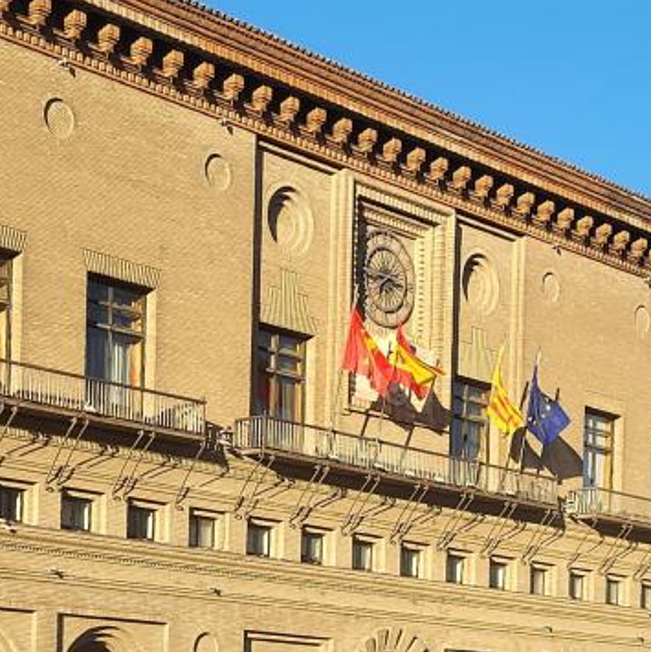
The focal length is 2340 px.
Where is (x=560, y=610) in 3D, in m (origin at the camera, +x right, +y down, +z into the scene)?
(5.83, 7.08, 58.27)

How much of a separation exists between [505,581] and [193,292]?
1355 cm

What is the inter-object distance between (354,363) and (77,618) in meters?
9.32

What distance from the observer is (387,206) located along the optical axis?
53.8 m

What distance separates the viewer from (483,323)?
186ft

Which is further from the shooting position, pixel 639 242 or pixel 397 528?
pixel 639 242

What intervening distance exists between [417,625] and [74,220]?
13.8m

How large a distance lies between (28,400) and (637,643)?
976 inches

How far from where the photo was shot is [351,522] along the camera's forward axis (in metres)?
51.1

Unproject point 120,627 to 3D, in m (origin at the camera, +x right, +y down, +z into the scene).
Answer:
(-3.93, 5.77, 44.61)

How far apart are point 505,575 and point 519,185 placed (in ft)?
31.5

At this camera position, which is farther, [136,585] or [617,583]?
[617,583]

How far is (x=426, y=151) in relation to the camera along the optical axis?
54734mm

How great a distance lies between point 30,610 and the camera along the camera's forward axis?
42448mm

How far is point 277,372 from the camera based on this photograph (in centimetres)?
5008

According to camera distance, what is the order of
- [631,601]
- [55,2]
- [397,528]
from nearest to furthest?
[55,2] < [397,528] < [631,601]

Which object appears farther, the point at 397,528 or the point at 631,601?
the point at 631,601

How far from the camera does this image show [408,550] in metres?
53.3

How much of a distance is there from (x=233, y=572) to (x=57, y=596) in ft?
17.6

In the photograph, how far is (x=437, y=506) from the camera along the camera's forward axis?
53.7m

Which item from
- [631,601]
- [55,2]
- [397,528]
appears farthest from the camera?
[631,601]

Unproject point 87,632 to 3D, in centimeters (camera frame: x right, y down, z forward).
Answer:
(-449, 578, 4387)

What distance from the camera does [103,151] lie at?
45.5m
